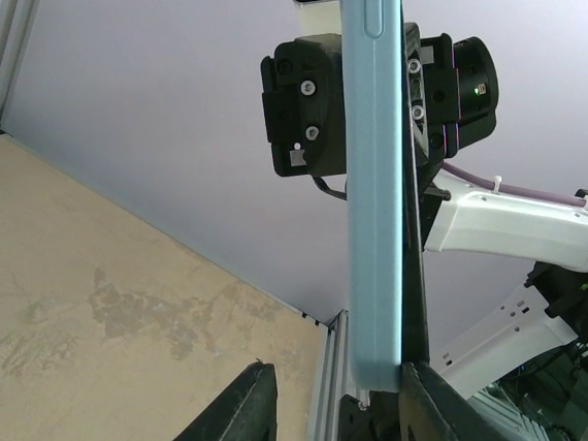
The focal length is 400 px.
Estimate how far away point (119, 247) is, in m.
0.605
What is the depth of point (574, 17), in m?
0.578
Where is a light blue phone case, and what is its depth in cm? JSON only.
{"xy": [372, 23], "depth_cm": 8.3}
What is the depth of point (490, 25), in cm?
58.9
